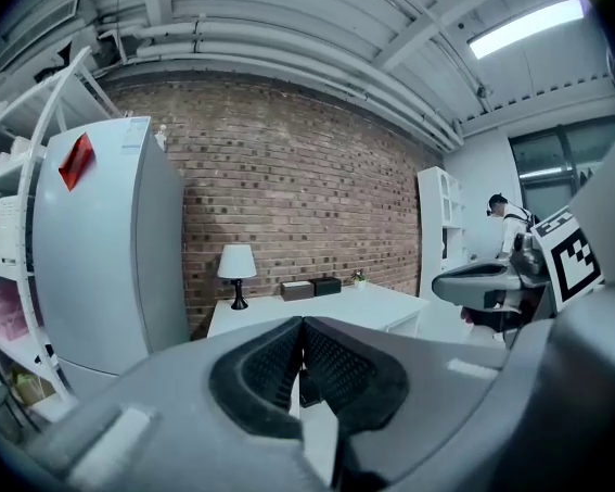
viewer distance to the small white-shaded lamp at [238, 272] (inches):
31.5
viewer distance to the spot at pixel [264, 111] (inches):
39.3
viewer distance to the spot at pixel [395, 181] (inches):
61.6
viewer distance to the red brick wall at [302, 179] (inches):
45.4
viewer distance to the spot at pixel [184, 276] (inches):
34.5
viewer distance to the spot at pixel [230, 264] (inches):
31.4
